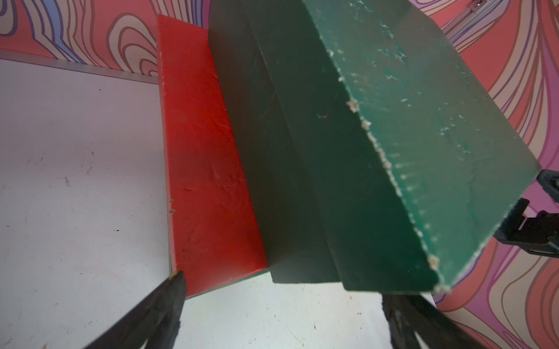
Q: What distance is the spot at pixel (x=363, y=318) from the camera at? (Unit: metres) Answer in JSON.
A: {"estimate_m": 0.442}
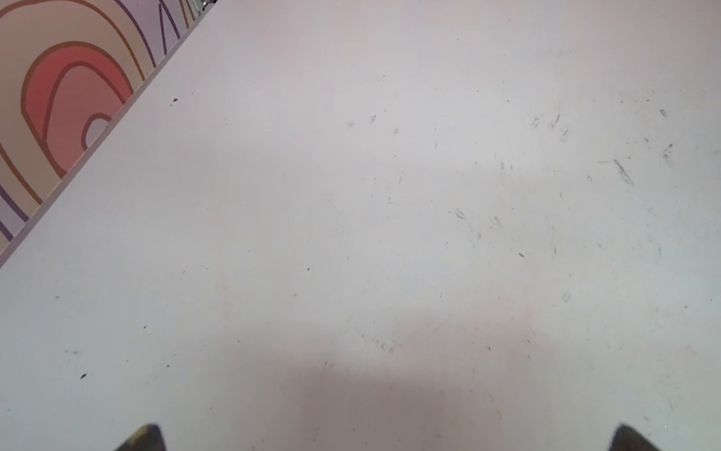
Q: What distance is the spot at pixel (x=212, y=198) from the camera at? (Unit: metres) Answer in JSON.
A: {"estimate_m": 0.241}
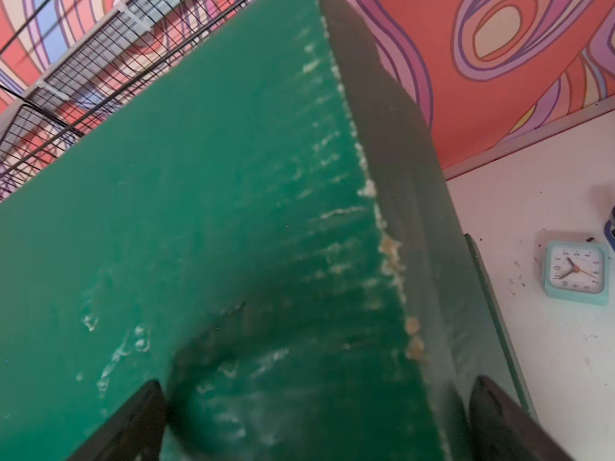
Q: What distance is the spot at pixel (x=353, y=115) from the camera at? (Unit: metres) Answer in JSON.
A: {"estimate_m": 0.075}
